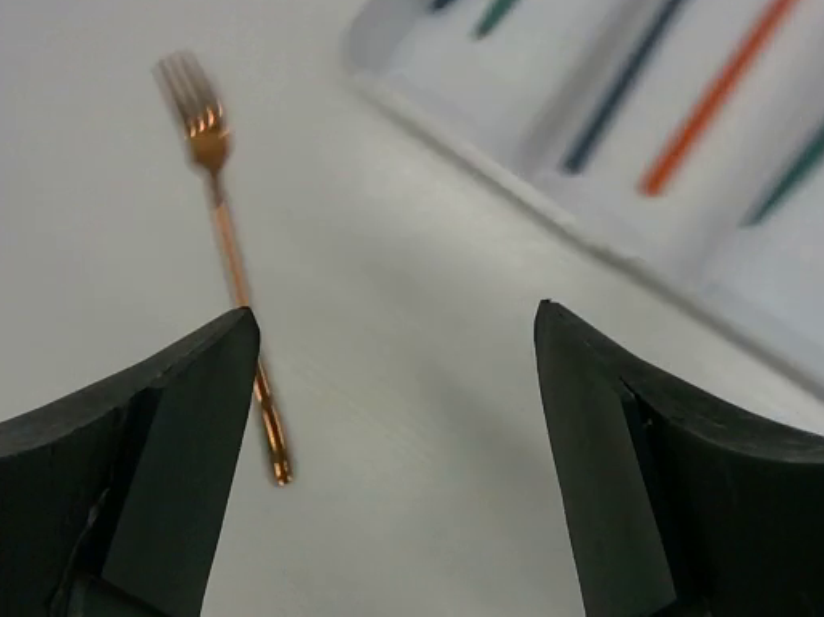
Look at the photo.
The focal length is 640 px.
<question>Would moving the gripper to the right take it away from the copper fork at 231,249?
a: Yes
b: No</question>
<answer>a: Yes</answer>
<question>which way do i move the gripper sideways to get away from the tray at 432,88?
a: left
b: right</question>
<answer>a: left</answer>
<question>Which way in the image, up or down, should the robot move the tray at 432,88 to put it at the copper fork at 231,249?
a: up
b: down</question>
<answer>b: down</answer>
<question>Is the gripper's fingertip position past the copper fork at 231,249 after moving 7.6 cm forward?
a: Yes
b: No</question>
<answer>b: No</answer>
